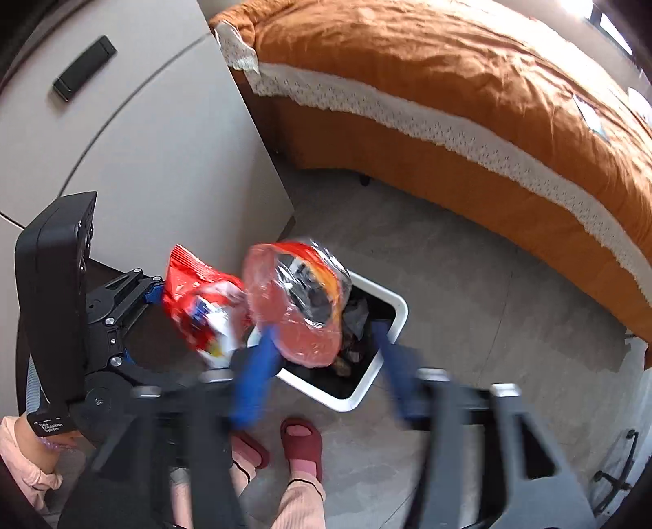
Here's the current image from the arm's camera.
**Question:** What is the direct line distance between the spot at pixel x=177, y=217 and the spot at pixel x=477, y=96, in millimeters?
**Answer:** Somewhere around 516 mm.

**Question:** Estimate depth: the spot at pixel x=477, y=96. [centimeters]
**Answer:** I'd say 27.6 cm.

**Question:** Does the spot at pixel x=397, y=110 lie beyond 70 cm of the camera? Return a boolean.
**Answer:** False

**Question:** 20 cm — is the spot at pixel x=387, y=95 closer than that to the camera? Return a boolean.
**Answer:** False

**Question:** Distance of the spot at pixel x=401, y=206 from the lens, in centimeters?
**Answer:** About 75.9 cm from the camera.

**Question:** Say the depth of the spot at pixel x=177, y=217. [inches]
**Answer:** 13.0 in or so.

